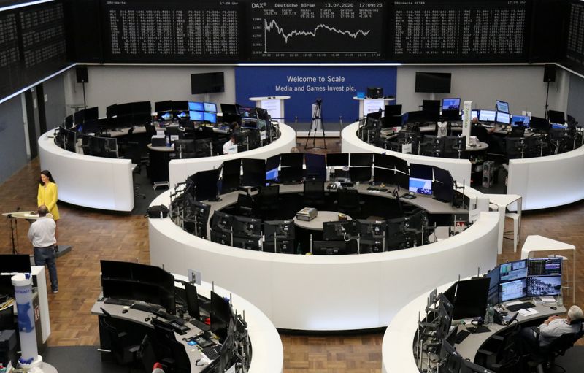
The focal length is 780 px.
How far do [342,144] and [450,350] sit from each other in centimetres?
949

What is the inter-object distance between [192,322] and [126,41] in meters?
12.8

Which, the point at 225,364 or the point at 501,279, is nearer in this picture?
the point at 225,364

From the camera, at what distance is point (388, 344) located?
24.1 ft

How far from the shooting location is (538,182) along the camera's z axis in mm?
14156

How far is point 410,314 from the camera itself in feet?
26.0

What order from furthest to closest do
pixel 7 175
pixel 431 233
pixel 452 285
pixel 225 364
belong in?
pixel 7 175 → pixel 431 233 → pixel 452 285 → pixel 225 364

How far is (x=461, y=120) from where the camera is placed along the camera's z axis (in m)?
18.3

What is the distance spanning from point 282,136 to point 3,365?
916 centimetres

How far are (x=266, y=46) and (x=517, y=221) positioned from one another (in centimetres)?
925

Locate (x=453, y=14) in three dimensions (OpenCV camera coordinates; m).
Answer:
(4.02, -4.28, 19.33)

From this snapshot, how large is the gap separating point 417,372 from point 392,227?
124 inches

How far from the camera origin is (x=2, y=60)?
50.2 ft

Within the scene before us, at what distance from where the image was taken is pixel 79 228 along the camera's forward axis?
13469 millimetres

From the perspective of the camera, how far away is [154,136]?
1612 centimetres

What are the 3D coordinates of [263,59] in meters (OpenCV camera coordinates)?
(-0.73, -3.23, 19.80)

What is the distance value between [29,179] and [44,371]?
962 centimetres

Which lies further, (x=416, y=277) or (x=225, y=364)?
(x=416, y=277)

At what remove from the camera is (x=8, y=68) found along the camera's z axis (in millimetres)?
15570

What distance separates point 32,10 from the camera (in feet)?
55.6

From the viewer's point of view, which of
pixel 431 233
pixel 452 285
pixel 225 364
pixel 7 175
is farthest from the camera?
pixel 7 175

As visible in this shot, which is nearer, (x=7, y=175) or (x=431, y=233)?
(x=431, y=233)

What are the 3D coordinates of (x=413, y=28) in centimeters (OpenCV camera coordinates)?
(305, -395, 1950)
